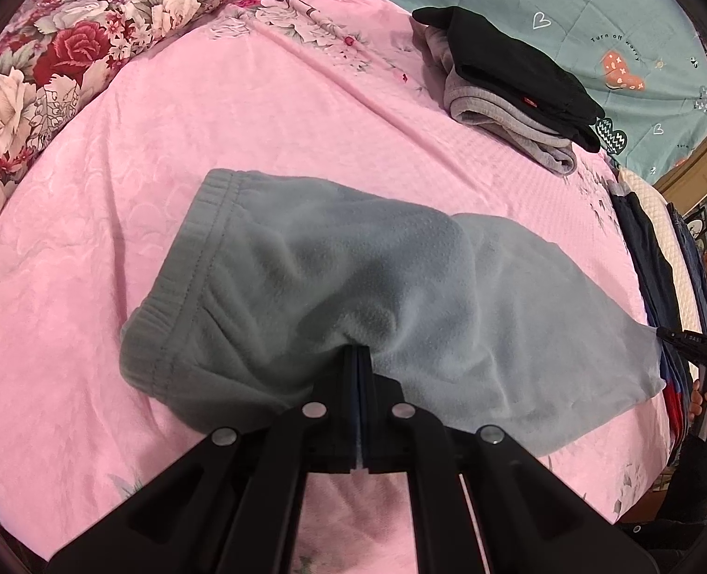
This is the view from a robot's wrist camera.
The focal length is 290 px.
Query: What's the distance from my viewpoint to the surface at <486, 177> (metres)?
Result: around 0.242 meters
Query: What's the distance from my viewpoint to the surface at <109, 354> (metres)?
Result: around 0.091 meters
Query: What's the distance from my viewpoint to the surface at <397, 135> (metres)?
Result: around 0.219 meters
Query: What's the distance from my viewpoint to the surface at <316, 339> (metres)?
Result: around 0.113 meters
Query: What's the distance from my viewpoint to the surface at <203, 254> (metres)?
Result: around 0.096 meters
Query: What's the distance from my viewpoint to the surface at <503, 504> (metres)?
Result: around 0.041 meters
